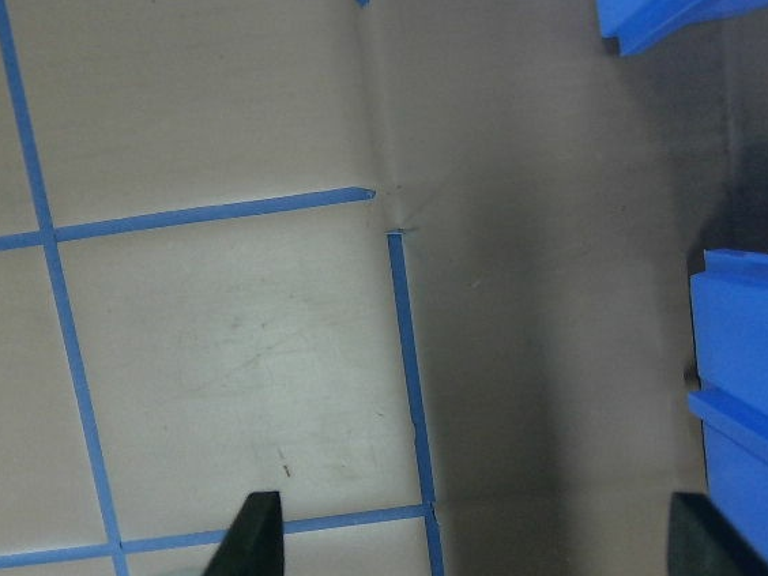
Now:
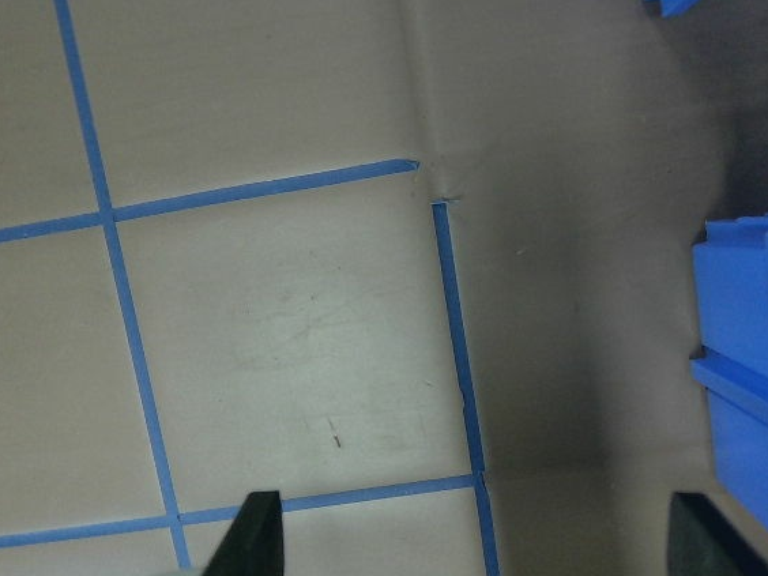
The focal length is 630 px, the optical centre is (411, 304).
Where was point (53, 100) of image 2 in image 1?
out of view
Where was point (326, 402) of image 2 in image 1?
[275, 431]
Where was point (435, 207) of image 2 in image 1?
[390, 237]
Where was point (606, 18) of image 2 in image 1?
[565, 54]
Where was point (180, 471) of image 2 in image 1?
[122, 500]
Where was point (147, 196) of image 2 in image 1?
[91, 217]
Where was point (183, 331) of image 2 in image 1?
[127, 357]
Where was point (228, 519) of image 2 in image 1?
[174, 546]
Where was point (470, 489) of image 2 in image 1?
[420, 519]
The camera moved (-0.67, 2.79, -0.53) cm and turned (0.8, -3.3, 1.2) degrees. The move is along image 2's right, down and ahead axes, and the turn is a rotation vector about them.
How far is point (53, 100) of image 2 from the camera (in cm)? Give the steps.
In image 1: out of view, so can't triangulate
Depth by eye ≈ 45.3 cm
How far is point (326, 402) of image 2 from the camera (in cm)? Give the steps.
In image 1: (275, 431)
Lens distortion: small
Corrected for the turn = (275, 431) rotated by (-0.8, 3.3, -1.2) degrees = (315, 441)
Disparity in y = 441 - 402 = 39 px
Pixels from centre = 441 - 304 = 137 px
Depth = (focal length * move down - pixels from centre * move ahead) / disparity = (630 * 2.79 - 137 * (-0.53)) / 39 = (1757.7 - (-72.61)) / 39 = 1830.31 / 39 = 46.9 cm
